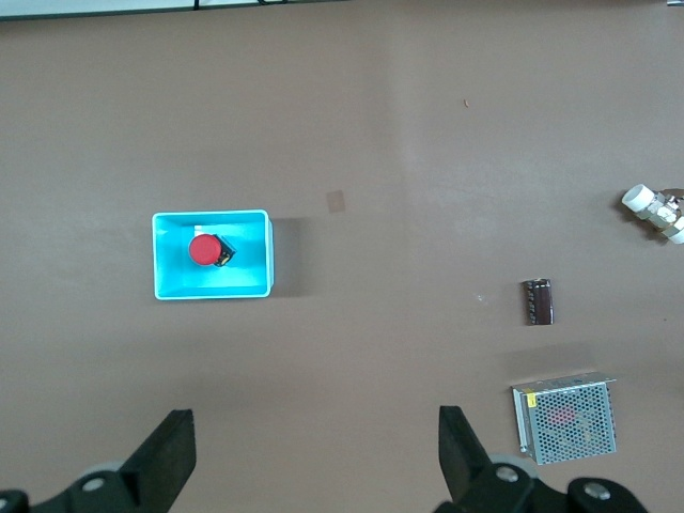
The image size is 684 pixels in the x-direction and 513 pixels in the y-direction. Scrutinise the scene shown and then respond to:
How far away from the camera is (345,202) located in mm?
580

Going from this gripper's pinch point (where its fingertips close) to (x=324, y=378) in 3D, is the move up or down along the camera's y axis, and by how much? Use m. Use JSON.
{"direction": "down", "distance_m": 0.103}

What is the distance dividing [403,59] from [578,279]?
0.40 meters

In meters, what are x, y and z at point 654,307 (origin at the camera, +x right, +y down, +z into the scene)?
(0.441, 0.066, 0.585)

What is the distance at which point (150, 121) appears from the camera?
576 mm

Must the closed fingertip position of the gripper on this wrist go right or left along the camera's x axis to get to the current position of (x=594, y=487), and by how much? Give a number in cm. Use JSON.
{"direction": "right", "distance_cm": 6.9}

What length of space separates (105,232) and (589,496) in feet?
2.06

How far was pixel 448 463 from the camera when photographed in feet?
0.45

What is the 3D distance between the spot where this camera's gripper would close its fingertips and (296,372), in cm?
43.1

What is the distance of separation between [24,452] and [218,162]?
1.604 feet

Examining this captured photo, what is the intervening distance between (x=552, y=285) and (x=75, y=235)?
67.5cm

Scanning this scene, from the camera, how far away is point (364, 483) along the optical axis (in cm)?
58.3

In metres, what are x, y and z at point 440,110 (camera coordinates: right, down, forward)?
(0.134, -0.211, 0.580)

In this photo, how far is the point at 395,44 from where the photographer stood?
1.896 feet

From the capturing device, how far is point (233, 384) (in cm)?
58.0

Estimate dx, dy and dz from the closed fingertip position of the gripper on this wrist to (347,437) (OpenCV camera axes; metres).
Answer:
(0.014, 0.187, 0.418)

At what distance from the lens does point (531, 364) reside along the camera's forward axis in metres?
0.58

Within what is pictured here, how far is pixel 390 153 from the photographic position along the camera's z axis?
0.58m

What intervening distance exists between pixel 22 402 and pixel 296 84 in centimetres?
58.8

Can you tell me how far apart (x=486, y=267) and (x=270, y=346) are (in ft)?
1.06

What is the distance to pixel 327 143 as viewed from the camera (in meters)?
0.58

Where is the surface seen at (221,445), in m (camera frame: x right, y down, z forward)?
(-0.174, 0.259, 0.580)
